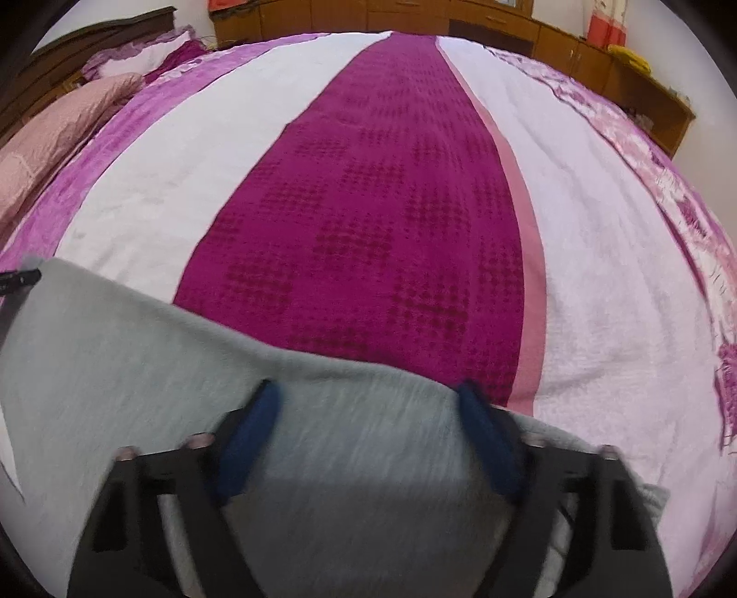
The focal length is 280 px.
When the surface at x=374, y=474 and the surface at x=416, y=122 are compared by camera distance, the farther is the surface at x=416, y=122.
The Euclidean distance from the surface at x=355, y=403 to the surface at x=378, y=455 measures 20 mm.
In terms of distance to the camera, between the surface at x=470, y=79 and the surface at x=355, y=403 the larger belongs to the surface at x=470, y=79.
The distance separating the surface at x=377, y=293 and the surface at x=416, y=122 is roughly 175 mm.
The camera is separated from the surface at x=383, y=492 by 80 mm.
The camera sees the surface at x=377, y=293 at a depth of 119 mm.
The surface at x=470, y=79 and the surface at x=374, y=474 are 481 mm apart.
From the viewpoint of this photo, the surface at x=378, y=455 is 85 mm away.
